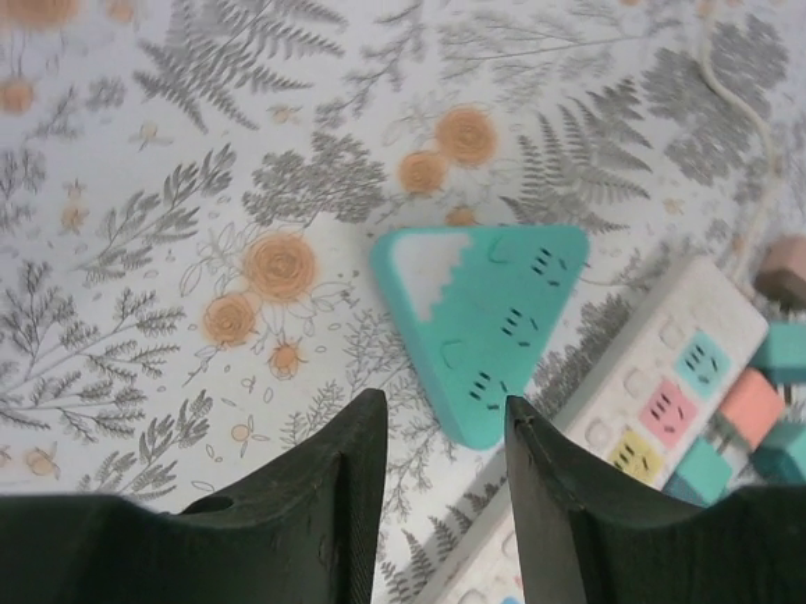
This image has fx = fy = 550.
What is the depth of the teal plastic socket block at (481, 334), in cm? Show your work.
Real size ~ 12.7 cm
Opposite edges: (479, 227), (484, 448)
Apparent size = sqrt((484 - 479)**2 + (448 - 227)**2) = 221 px
Distance from the camera = focal length * real size / apparent size = 550 * 12.7 / 221 = 31.6 cm
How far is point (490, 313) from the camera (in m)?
0.31
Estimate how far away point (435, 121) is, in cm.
35.1
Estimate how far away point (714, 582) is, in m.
0.04
